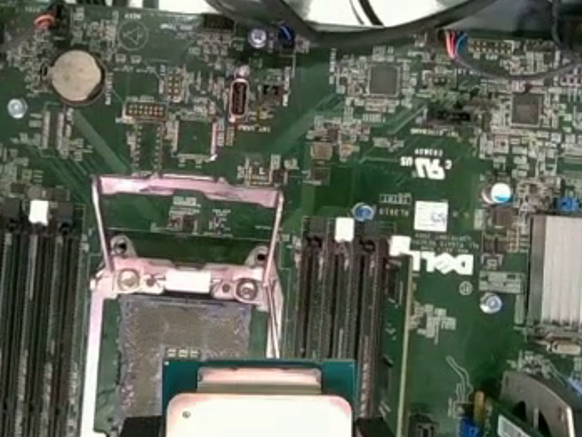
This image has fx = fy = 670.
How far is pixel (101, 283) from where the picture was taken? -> 257 mm
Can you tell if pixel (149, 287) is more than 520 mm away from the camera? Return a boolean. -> False
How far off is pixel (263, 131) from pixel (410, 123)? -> 59 mm
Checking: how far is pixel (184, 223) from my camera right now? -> 262 mm
